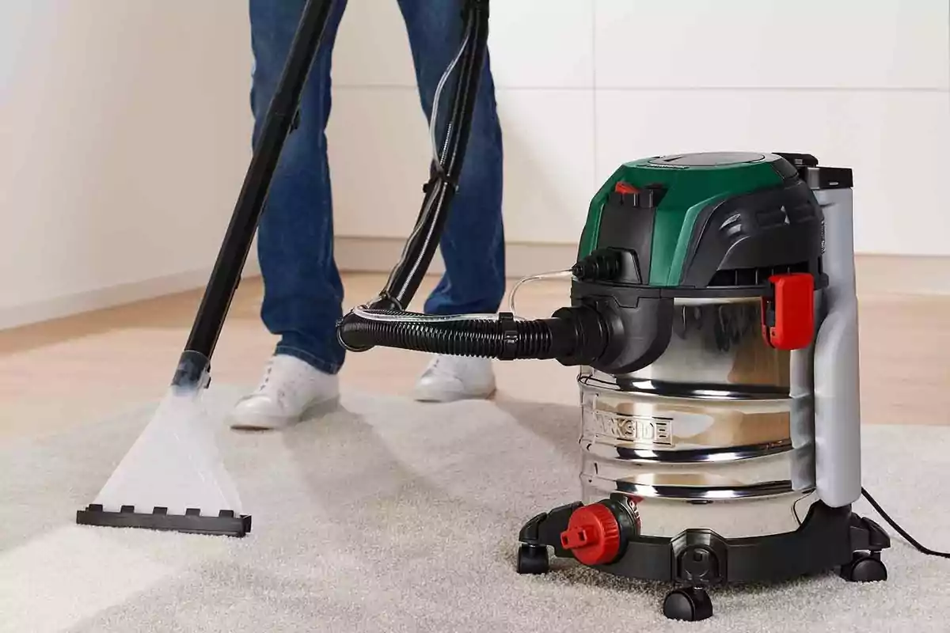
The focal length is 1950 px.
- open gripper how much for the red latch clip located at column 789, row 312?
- 0.2 feet
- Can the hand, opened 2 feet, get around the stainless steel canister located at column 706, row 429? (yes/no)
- yes
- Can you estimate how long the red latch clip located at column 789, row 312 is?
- 0.3 feet
